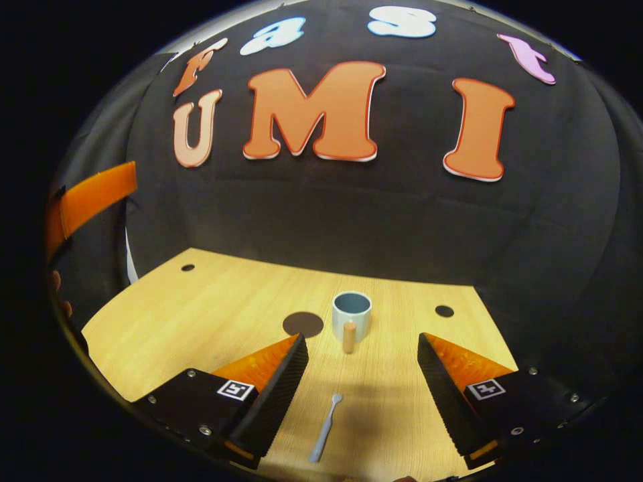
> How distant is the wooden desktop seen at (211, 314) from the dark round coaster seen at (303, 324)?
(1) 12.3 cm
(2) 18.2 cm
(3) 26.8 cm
3
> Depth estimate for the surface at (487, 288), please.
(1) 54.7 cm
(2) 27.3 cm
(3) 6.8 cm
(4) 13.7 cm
1
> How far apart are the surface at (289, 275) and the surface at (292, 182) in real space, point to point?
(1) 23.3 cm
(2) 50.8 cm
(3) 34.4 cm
3
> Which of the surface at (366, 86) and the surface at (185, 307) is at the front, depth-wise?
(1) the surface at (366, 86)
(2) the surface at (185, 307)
1
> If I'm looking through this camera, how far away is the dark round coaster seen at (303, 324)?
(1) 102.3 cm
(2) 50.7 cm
2
